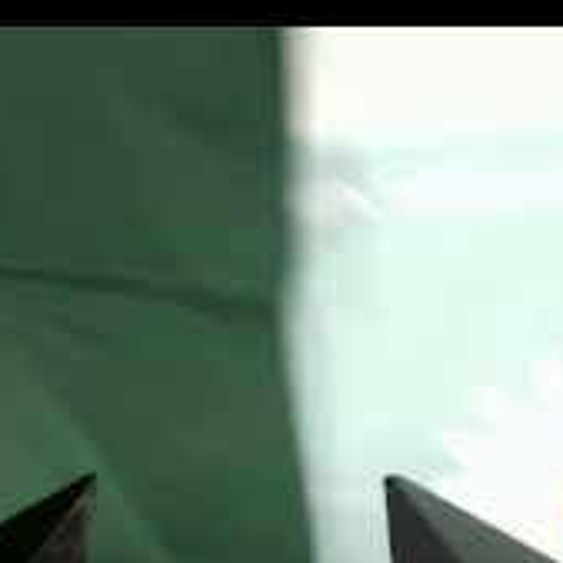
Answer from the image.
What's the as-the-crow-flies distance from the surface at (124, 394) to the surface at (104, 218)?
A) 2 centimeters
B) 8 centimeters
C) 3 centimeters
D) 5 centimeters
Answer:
B
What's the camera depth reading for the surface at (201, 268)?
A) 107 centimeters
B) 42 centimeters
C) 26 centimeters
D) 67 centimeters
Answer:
C
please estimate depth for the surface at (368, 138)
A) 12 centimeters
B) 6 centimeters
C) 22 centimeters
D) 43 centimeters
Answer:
C
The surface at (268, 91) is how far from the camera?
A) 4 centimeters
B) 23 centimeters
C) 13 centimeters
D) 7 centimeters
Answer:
B
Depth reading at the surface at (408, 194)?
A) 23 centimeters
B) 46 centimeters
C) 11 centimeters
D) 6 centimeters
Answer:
A
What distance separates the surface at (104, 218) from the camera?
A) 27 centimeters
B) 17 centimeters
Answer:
A
